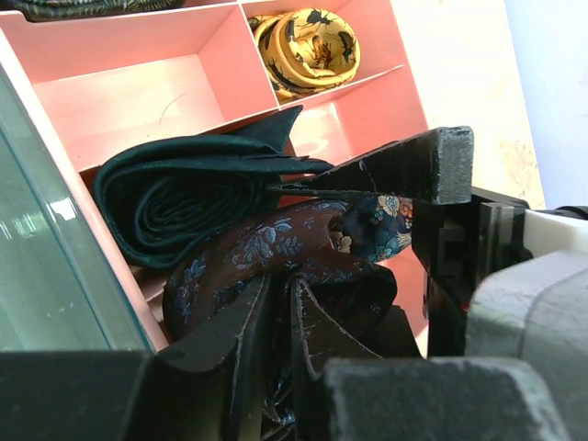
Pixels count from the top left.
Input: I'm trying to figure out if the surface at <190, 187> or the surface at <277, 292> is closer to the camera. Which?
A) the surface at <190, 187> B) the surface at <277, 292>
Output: B
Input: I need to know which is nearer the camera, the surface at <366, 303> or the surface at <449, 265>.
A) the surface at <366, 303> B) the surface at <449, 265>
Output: B
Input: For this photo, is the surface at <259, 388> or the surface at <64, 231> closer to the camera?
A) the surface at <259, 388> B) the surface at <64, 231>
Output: A
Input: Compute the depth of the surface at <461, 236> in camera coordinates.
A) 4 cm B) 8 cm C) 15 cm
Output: C
